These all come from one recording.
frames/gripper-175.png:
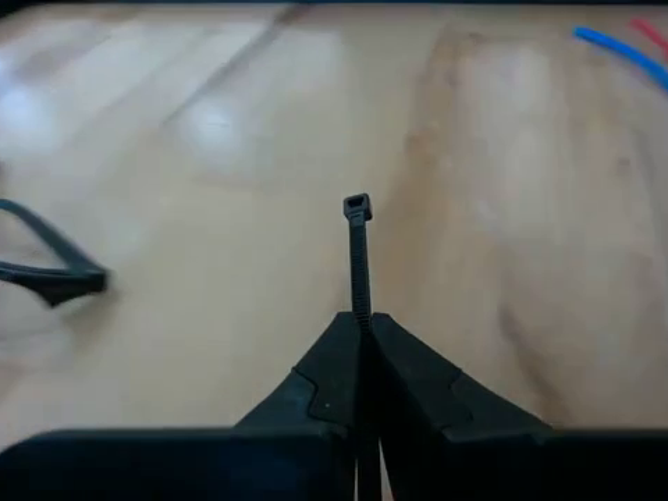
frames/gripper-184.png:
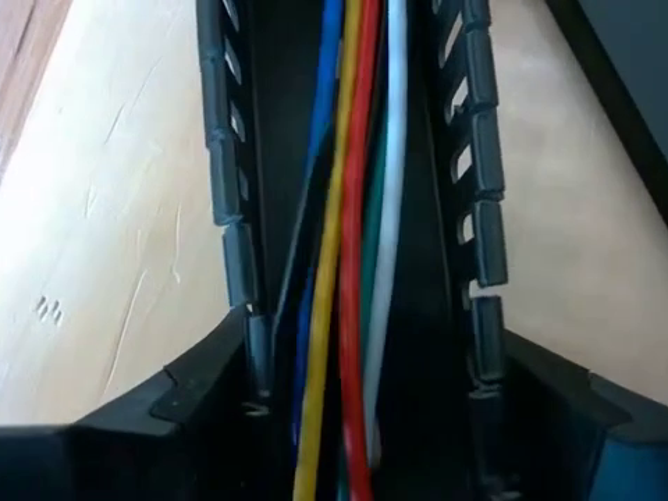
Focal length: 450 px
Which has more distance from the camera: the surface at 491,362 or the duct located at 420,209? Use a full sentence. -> Depth comparison of the duct located at 420,209 and the surface at 491,362: the farther is the duct located at 420,209.
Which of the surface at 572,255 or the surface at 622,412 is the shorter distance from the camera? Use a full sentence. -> Looking at the surface at 572,255 and the surface at 622,412, the camera sits closer to the surface at 622,412.
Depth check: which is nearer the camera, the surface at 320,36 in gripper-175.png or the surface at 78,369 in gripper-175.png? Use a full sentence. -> From the camera's viewpoint, the closer of the surface at 320,36 in gripper-175.png and the surface at 78,369 in gripper-175.png is the surface at 78,369 in gripper-175.png.
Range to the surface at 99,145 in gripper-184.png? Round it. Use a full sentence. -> The depth of the surface at 99,145 in gripper-184.png is 11 cm.
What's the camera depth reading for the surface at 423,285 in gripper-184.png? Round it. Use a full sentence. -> Along the camera's viewing axis, the surface at 423,285 in gripper-184.png is 11 cm out.
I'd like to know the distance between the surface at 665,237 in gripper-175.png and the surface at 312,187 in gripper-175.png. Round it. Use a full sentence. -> A string stretched from the surface at 665,237 in gripper-175.png to the surface at 312,187 in gripper-175.png would measure 14 cm.
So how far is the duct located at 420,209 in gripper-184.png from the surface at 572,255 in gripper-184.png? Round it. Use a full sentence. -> Going straight from the duct located at 420,209 in gripper-184.png to the surface at 572,255 in gripper-184.png covers 3 cm.
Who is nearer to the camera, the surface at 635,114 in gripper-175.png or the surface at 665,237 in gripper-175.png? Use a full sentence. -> For the surface at 635,114 in gripper-175.png versus the surface at 665,237 in gripper-175.png, closer to the camera is the surface at 665,237 in gripper-175.png.
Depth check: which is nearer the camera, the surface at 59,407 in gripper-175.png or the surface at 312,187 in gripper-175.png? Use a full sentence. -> Checking the surface at 59,407 in gripper-175.png against the surface at 312,187 in gripper-175.png, the one with less depth is the surface at 59,407 in gripper-175.png.
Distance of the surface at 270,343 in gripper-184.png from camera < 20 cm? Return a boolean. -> true
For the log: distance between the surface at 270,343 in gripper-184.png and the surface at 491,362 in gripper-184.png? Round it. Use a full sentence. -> The distance separating the surface at 270,343 in gripper-184.png and the surface at 491,362 in gripper-184.png is roughly 4 cm.
